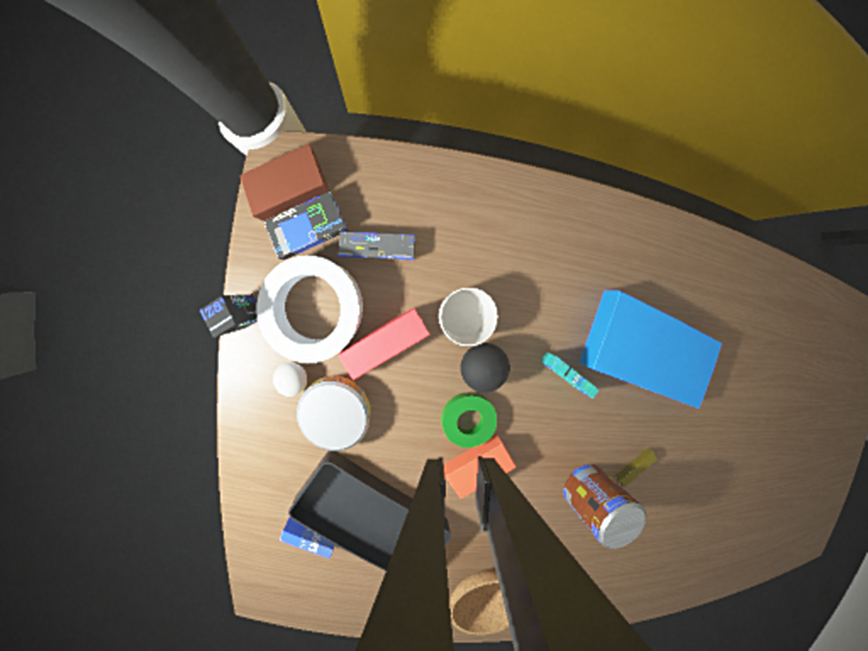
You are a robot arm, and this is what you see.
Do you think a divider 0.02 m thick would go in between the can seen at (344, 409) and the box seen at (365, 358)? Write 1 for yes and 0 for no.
0

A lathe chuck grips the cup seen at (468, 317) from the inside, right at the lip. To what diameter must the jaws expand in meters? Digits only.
0.06

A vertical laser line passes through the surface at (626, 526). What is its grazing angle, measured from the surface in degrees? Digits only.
90

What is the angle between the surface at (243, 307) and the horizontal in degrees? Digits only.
90

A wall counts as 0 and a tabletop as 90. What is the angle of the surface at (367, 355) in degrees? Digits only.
90

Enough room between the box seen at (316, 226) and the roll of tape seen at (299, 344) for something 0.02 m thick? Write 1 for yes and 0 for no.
0

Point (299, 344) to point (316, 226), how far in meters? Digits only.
0.13

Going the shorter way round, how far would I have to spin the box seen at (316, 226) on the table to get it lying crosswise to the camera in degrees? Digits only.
23

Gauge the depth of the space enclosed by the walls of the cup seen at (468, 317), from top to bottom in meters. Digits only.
0.04

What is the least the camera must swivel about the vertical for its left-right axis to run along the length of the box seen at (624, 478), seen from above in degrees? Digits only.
35

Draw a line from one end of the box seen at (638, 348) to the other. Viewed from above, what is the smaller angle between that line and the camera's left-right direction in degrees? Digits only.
20

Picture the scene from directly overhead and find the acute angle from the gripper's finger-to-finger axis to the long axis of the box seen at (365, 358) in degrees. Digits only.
31

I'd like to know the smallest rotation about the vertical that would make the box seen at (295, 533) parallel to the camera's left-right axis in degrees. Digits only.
23

